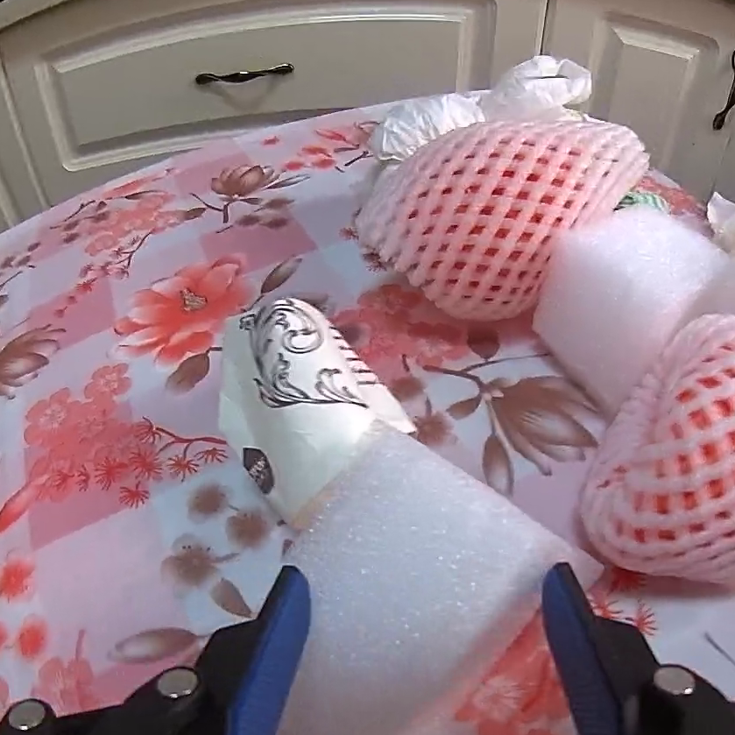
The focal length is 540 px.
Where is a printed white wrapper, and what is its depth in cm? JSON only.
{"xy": [300, 401], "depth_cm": 13.9}
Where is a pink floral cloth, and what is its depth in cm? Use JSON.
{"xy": [3, 499], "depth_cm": 17.8}
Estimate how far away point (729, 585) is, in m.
0.17
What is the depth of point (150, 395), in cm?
21.2
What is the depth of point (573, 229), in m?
0.19
